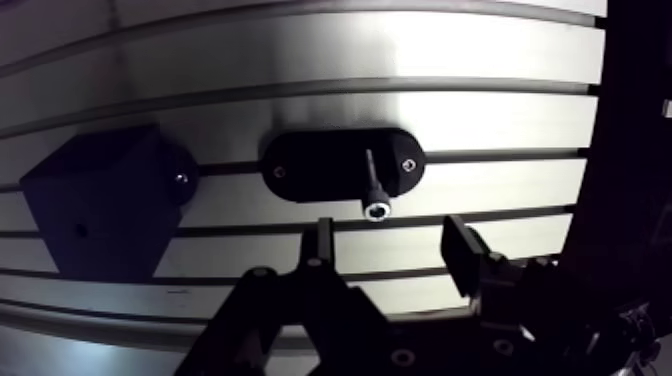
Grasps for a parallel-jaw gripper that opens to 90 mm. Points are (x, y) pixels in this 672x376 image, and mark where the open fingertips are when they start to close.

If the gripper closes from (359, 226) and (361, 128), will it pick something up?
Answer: Yes

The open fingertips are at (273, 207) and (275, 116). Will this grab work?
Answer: No

